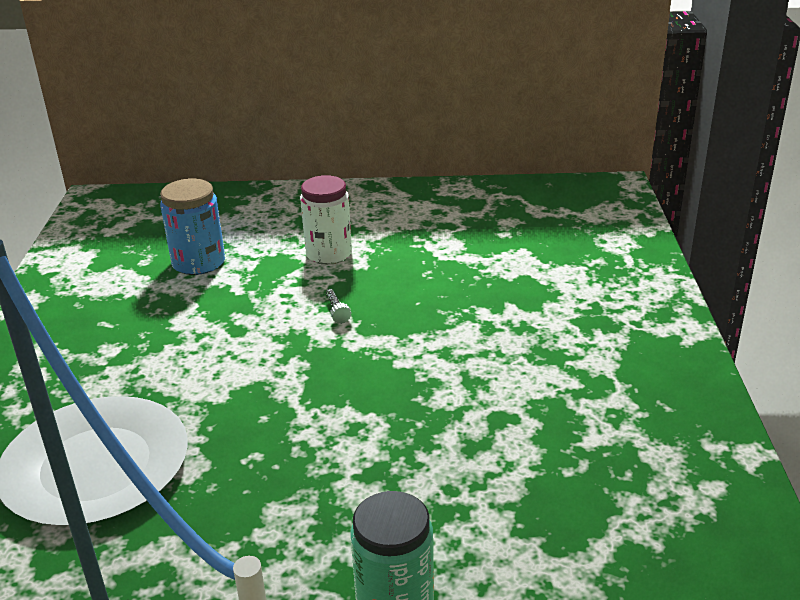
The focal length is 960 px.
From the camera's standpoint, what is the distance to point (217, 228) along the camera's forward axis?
1.483 metres

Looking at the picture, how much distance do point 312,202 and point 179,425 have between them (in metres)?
0.434

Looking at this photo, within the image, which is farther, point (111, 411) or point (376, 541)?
point (111, 411)

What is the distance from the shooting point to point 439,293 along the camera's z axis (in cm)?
143.5

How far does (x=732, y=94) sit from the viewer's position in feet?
5.795

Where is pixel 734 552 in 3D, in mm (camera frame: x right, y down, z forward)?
(349, 264, 1003)

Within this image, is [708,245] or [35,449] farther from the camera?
[708,245]

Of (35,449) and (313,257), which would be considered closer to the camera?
(35,449)

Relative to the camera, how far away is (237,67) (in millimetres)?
1655

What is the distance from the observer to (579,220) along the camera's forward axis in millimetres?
1609

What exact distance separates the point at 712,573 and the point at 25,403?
860 mm

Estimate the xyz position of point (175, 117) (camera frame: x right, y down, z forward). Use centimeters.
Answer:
(-39.9, -32.5, 170.7)

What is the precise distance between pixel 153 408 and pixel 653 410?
0.626m

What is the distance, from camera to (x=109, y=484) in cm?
111.0

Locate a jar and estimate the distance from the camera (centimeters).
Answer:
(192,226), 144.7 centimeters

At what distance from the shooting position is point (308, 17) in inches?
63.27

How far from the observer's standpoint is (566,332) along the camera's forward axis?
134.1 centimetres

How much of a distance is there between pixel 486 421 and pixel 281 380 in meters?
0.280
